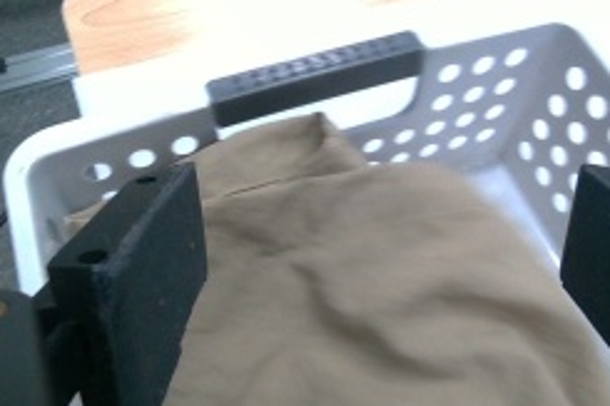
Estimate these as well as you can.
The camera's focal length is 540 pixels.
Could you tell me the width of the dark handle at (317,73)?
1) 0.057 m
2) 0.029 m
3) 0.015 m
3

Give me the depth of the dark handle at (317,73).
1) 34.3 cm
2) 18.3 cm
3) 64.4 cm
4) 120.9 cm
2

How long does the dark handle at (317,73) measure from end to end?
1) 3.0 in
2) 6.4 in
1

